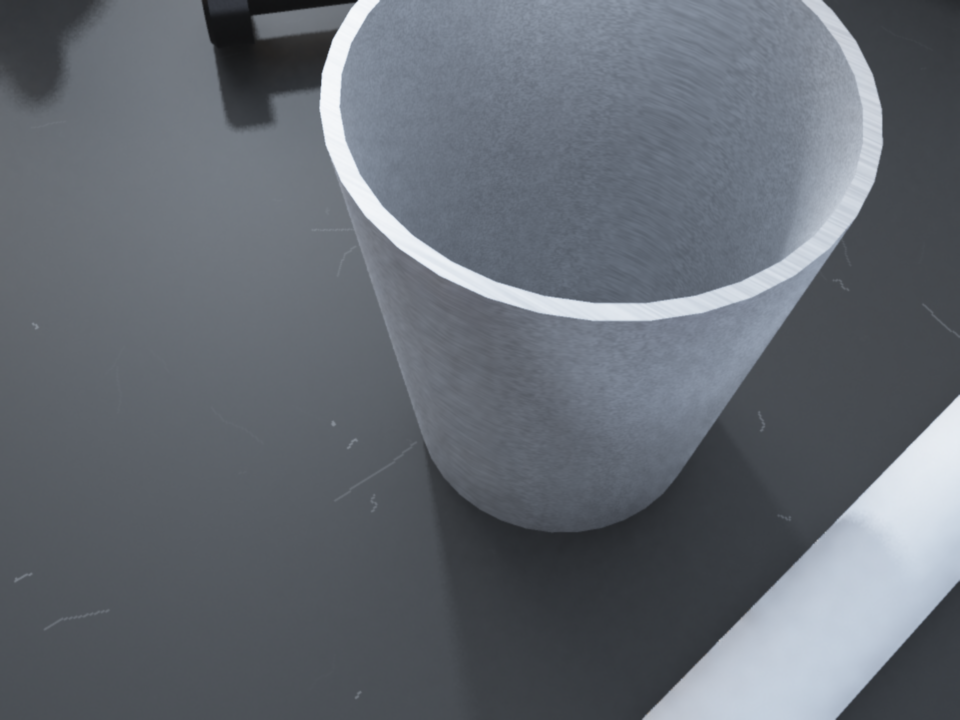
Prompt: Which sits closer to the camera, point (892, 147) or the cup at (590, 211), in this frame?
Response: Looks like the cup at (590, 211).

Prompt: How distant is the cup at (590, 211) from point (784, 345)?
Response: I get 2.3 in.

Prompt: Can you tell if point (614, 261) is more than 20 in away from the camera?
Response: No.

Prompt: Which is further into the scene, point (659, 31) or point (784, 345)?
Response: Point (784, 345), I'd say.

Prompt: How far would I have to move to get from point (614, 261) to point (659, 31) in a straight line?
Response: Just about 2.4 in.

